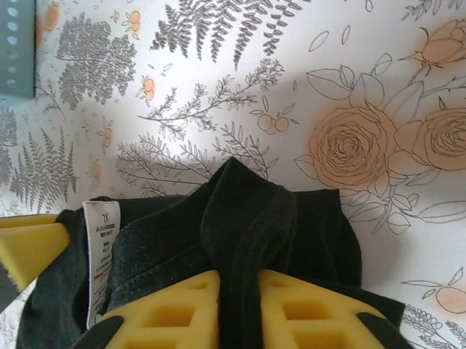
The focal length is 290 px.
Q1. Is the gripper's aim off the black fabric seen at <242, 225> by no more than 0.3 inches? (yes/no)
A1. No

